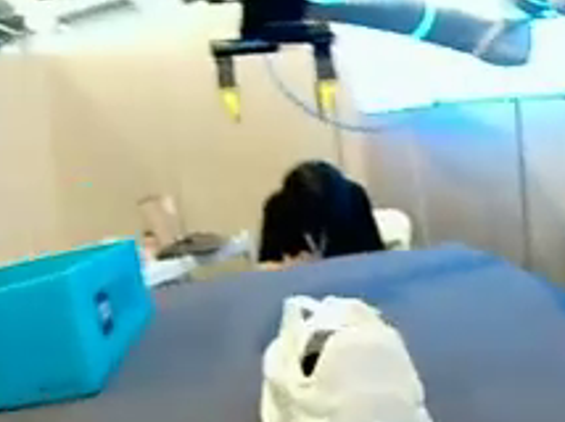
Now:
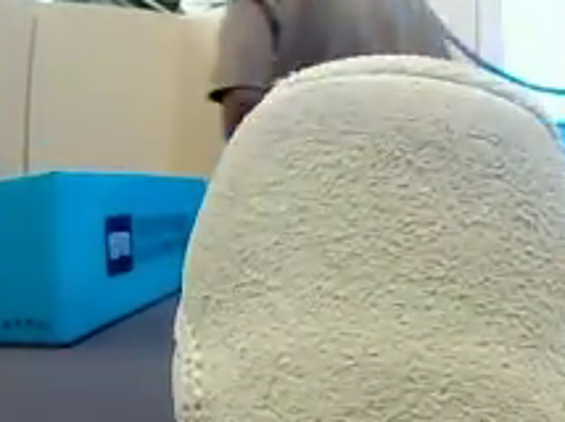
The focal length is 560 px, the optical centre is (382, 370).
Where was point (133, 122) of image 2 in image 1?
[16, 167]
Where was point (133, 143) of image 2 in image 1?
[19, 187]
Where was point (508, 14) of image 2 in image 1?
hidden
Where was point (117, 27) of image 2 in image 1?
out of view
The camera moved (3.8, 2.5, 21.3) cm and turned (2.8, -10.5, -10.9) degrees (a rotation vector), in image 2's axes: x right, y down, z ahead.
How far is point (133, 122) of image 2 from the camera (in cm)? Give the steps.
Same point in image 1: (16, 167)
Lens distortion: too large to triangulate
Estimated depth ~ 227.7 cm
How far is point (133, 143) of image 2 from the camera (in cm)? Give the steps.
Same point in image 1: (19, 187)
Lens distortion: too large to triangulate
Estimated depth ~ 231.5 cm
